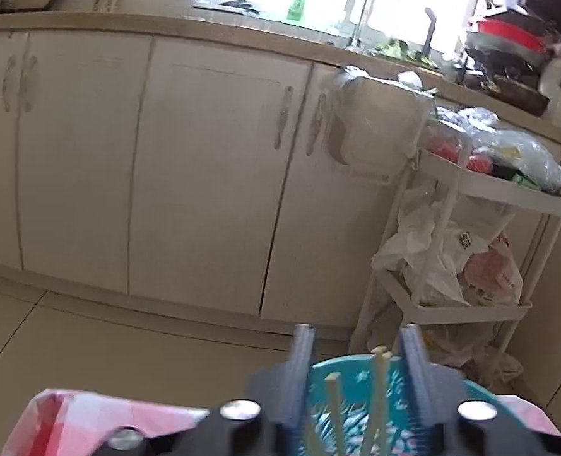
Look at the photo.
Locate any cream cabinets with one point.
column 205, row 169
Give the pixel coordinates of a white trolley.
column 457, row 233
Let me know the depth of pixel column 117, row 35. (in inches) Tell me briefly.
The camera depth at pixel column 117, row 35 is 30.5 inches.
